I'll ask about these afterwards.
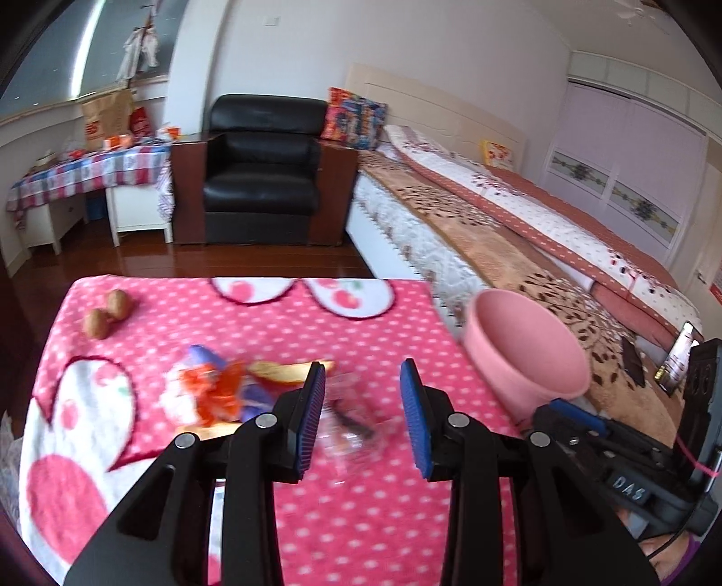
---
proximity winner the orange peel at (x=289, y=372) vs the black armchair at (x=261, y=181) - the orange peel
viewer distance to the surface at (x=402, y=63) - 56 inches
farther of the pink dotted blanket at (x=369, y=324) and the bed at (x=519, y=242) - the bed
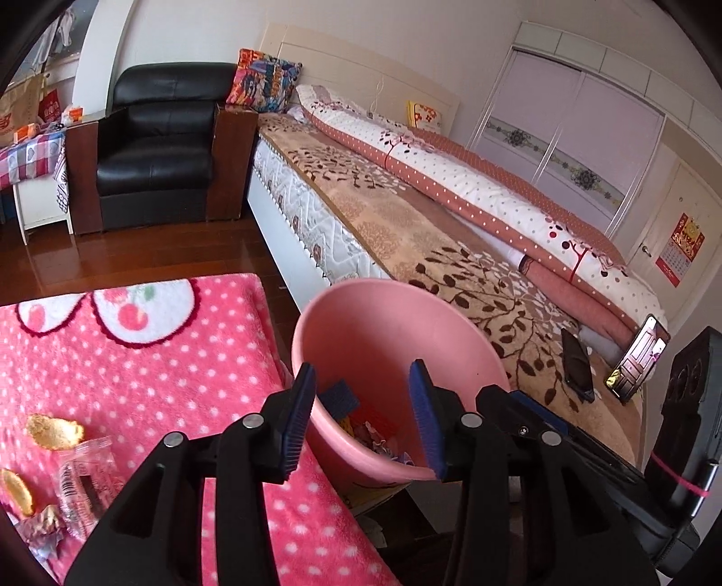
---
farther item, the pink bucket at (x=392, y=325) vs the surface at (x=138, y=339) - the pink bucket at (x=392, y=325)
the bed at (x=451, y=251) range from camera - 19 inches
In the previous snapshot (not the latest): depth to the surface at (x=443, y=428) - 3 inches
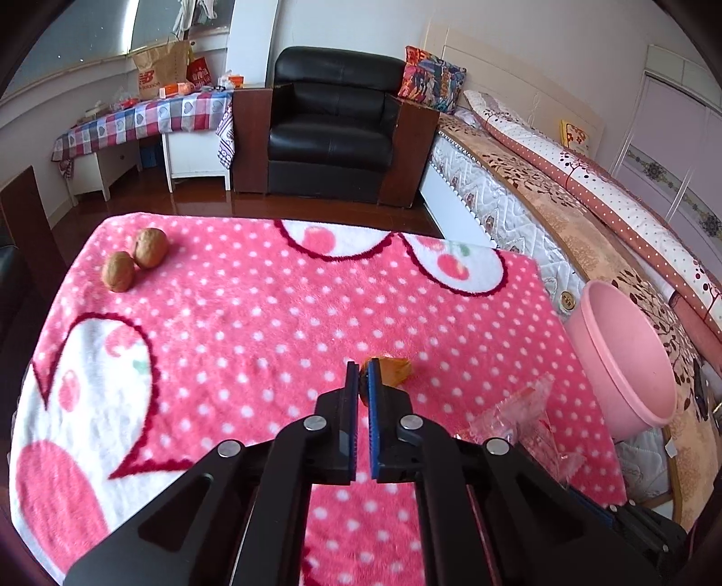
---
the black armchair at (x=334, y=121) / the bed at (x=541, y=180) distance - 39 inches
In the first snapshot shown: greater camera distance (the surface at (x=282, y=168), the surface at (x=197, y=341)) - the surface at (x=282, y=168)
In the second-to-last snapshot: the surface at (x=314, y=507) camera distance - 6 inches
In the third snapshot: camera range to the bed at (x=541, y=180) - 27 inches
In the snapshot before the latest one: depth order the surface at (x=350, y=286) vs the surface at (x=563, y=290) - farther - the surface at (x=563, y=290)
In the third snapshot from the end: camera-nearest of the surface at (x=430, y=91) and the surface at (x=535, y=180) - the surface at (x=430, y=91)
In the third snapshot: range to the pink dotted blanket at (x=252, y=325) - 7 inches
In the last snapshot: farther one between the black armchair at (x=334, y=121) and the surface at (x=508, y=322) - the black armchair at (x=334, y=121)
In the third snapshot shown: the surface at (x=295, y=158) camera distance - 43 inches
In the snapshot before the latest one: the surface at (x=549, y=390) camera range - 12 inches
